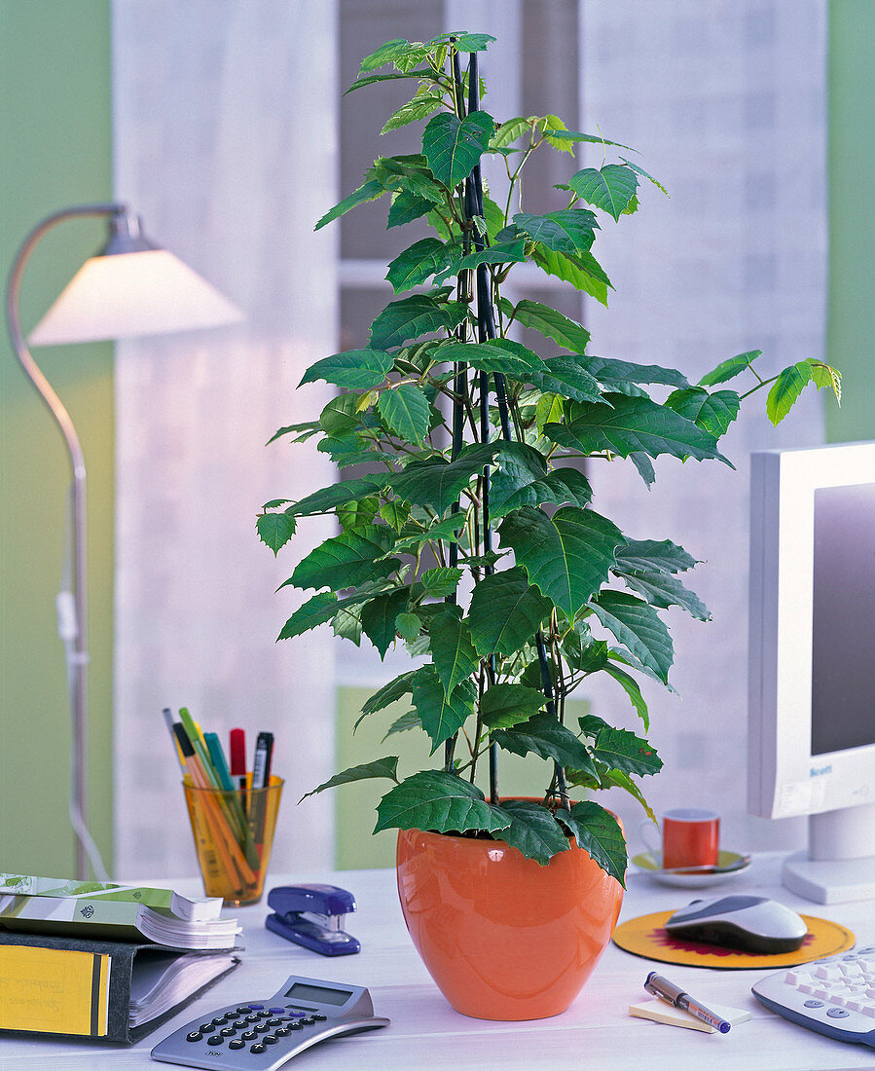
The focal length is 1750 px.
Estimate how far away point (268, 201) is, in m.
2.333
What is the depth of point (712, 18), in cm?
234.9
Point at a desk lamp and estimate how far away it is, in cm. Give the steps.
Position in the image: (92, 316)
Opposite edges: (76, 873), (119, 203)
Size in the image = sqrt((119 - 76)^2 + (873 - 203)^2) = 671 px
Actual size ≈ 82.2 cm
Depth = focal length * actual size / size in the image = 1750 * 82.2 / 671 = 214.4 cm
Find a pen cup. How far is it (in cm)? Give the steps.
Position in the image: (234, 837)
Opposite edges: (234, 791), (235, 906)
Size in the image = sqrt((235 - 234)^2 + (906 - 791)^2) = 115 px
Actual size ≈ 10.7 cm
Depth = focal length * actual size / size in the image = 1750 * 10.7 / 115 = 162.8 cm
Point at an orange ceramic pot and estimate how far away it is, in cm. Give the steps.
Position in the image: (504, 922)
Opposite edges: (397, 877), (599, 956)
Size in the image = sqrt((599 - 397)^2 + (956 - 877)^2) = 217 px
Actual size ≈ 16.5 cm
Depth = focal length * actual size / size in the image = 1750 * 16.5 / 217 = 133.1 cm
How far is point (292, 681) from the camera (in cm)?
235.9
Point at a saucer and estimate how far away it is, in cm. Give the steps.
Position in the image: (689, 878)
Opposite edges: (640, 871), (749, 865)
Size in the image = sqrt((749 - 640)^2 + (871 - 865)^2) = 109 px
Actual size ≈ 10.5 cm
Depth = focal length * actual size / size in the image = 1750 * 10.5 / 109 = 168.6 cm
